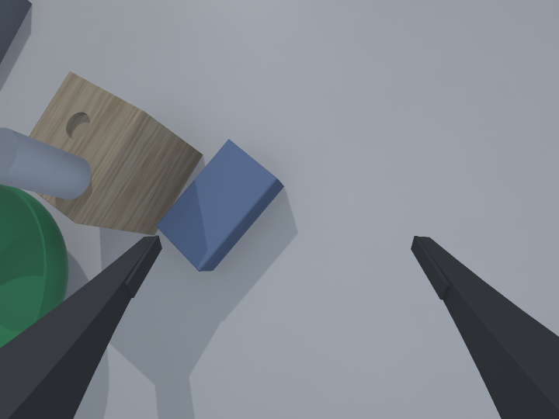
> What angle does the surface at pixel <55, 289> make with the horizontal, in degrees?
75°
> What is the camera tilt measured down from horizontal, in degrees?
73°
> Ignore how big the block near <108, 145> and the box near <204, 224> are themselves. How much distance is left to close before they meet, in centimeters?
1 cm
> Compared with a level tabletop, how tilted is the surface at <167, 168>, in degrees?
90°
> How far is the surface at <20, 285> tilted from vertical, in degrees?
90°
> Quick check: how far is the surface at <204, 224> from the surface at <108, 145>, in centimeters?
7 cm
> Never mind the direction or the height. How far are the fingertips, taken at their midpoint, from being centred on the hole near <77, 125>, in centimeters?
14 cm
